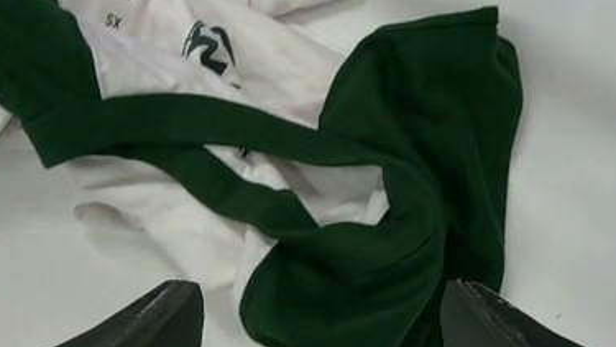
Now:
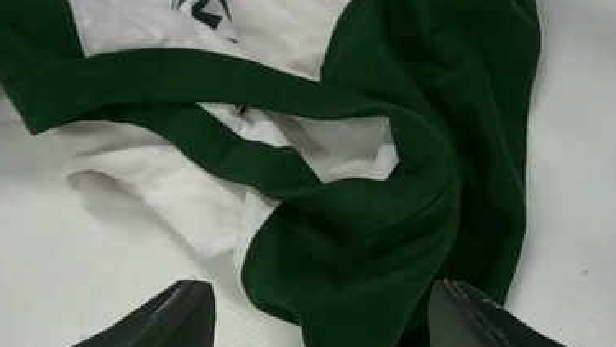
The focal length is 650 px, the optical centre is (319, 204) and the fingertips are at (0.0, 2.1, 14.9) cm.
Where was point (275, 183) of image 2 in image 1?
[273, 223]
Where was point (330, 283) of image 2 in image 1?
[323, 319]
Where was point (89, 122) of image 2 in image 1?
[99, 157]
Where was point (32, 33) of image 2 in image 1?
[53, 75]
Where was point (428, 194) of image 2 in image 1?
[415, 239]
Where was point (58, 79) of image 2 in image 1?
[74, 118]
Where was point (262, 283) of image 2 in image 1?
[258, 316]
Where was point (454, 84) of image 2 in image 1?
[442, 137]
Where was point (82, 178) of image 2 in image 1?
[89, 209]
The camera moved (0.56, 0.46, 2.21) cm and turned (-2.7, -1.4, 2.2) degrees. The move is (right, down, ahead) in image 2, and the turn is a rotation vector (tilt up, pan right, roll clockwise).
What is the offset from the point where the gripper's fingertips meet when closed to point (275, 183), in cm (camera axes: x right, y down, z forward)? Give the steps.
In image 1: (273, 223)
Lens distortion: small, but the parallax is too slight for a reliable depth
Depth ~ 28.2 cm
Right of the camera = (x - centre x) * depth / focal length = (275 - 319) * 28.2 / 650 = -1.9 cm
Down from the camera = (y - centre y) * depth / focal length = (183 - 204) * 28.2 / 650 = -0.9 cm
Offset = (right, down, depth) - fingertips = (-1.9, -0.9, 28.2) - (0.0, 2.1, 14.9) = (-1.9, -3.0, 13.3) cm
Would the fingertips close on that exact spot? no
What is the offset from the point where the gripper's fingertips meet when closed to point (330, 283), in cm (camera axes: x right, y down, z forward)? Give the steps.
In image 1: (323, 319)
Lens distortion: small, but the parallax is too slight for a reliable depth
Depth ~ 26.3 cm
Right of the camera = (x - centre x) * depth / focal length = (330 - 319) * 26.3 / 650 = 0.4 cm
Down from the camera = (y - centre y) * depth / focal length = (283 - 204) * 26.3 / 650 = 3.2 cm
Offset = (right, down, depth) - fingertips = (0.4, 3.2, 26.3) - (0.0, 2.1, 14.9) = (0.4, 1.1, 11.4) cm
Would the fingertips close on that exact spot? no
